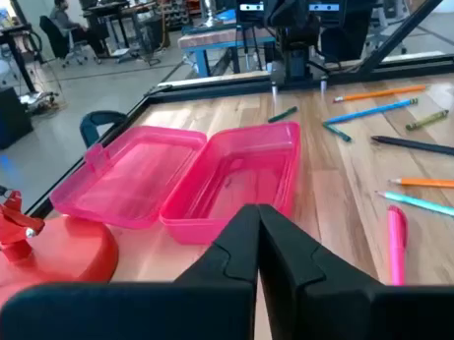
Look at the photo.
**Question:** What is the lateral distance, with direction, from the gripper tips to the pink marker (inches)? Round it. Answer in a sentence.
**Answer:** Lining my fingers up with the pink marker takes a sideways move of 6 inches to the right.

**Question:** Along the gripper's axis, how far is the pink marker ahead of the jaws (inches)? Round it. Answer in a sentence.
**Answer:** To be level with the pink marker, the gripper must still advance 7 inches.

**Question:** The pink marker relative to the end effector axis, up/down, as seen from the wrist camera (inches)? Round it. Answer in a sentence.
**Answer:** In the gripper frame, the vertical correction needed to align with the pink marker is 4 inches down.

